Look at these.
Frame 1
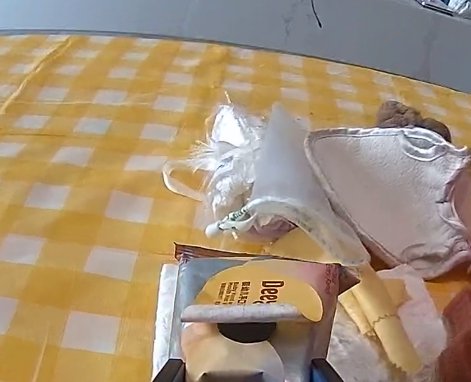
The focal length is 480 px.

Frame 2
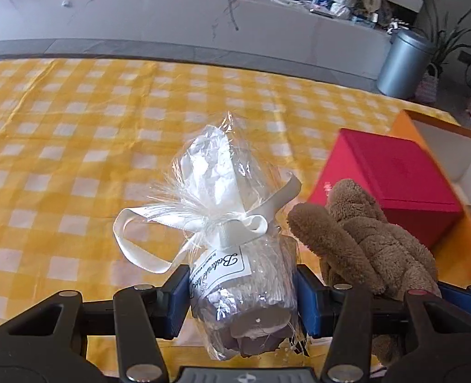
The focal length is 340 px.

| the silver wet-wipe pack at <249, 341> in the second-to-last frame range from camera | 13.3cm |
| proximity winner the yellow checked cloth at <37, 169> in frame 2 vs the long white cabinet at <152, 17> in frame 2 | the yellow checked cloth |
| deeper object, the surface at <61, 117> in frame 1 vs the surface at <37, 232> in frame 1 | the surface at <61, 117> in frame 1 |
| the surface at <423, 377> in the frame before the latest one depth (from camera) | 22.3cm |
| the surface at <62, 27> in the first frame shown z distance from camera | 165.5cm |
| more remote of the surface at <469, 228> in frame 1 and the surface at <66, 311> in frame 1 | the surface at <469, 228> in frame 1 |
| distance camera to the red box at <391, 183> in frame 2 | 29.8cm |
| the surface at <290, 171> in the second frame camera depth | 45.9cm |
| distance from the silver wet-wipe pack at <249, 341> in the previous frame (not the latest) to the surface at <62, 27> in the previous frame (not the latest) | 178.9cm |
